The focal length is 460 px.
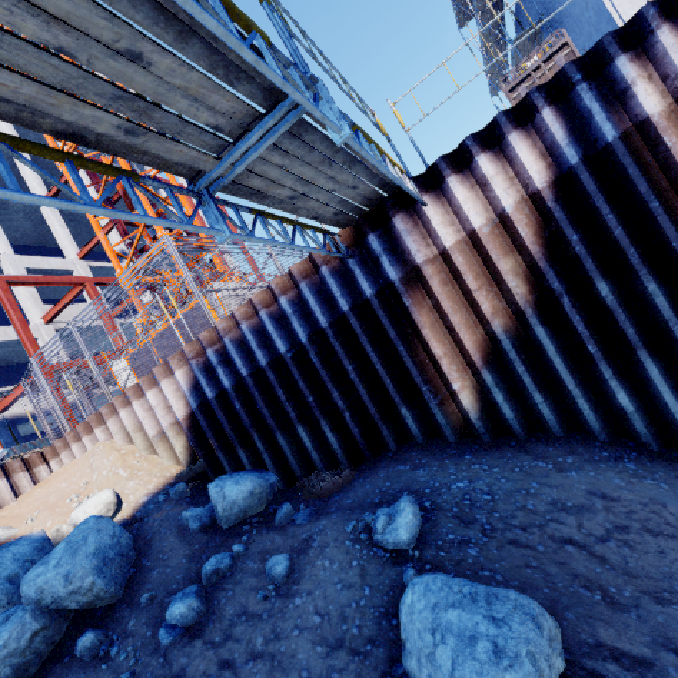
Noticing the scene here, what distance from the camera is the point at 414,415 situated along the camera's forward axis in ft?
25.8

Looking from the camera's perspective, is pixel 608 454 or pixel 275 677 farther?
pixel 608 454

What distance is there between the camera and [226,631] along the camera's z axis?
5408mm

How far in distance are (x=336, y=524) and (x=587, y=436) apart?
4.00 meters

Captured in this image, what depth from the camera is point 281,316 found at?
8731 mm

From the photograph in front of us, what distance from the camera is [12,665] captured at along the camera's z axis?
18.3ft

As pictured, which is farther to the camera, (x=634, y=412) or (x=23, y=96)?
(x=634, y=412)

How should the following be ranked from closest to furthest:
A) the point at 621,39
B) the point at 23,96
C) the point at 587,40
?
the point at 23,96, the point at 621,39, the point at 587,40

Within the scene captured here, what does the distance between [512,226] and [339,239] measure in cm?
271

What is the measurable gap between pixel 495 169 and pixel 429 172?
3.29 ft

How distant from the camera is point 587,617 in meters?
4.35

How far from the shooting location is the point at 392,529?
549 centimetres

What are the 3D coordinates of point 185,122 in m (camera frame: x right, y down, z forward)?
(-1.20, -1.67, 3.67)

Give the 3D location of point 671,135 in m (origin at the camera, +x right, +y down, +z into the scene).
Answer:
(4.31, -2.62, 6.20)

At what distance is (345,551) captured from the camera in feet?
18.6

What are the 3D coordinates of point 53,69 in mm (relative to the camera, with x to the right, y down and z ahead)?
(-1639, -1536, 2708)

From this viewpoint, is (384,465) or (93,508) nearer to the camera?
(384,465)

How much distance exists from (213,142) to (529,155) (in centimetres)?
482

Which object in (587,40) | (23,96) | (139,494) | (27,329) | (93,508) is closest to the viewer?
(23,96)

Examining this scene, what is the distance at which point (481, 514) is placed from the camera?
586 centimetres

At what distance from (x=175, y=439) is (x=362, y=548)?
5765mm

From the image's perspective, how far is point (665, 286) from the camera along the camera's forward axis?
6428 millimetres

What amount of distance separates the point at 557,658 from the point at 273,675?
9.58ft
